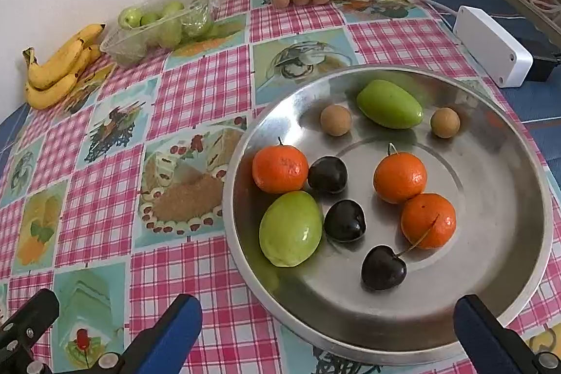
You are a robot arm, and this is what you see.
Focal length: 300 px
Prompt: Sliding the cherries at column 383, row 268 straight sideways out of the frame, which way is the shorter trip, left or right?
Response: Right

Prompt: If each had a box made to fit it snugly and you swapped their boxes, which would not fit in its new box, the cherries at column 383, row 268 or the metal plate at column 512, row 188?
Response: The metal plate

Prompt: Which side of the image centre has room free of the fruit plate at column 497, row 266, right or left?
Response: Left

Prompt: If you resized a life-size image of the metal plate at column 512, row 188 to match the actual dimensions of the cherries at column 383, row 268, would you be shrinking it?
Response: Yes

